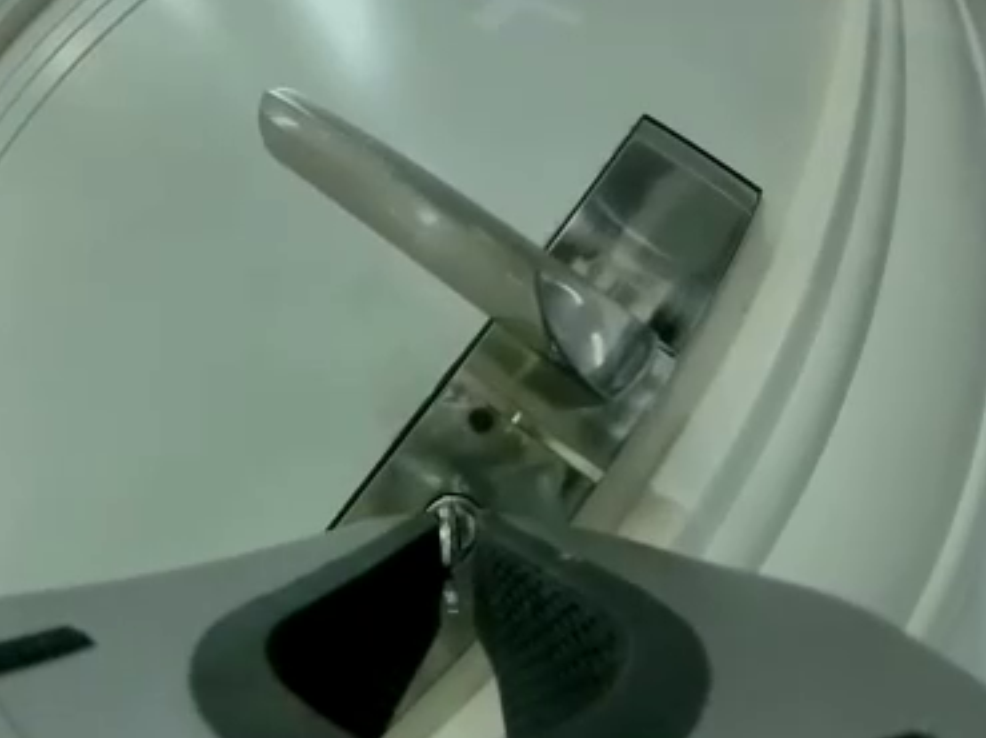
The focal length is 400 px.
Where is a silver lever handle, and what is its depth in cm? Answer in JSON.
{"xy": [550, 307], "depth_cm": 10.4}
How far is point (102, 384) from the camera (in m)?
0.160
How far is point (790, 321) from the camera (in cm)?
12.0
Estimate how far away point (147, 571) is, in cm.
13.5
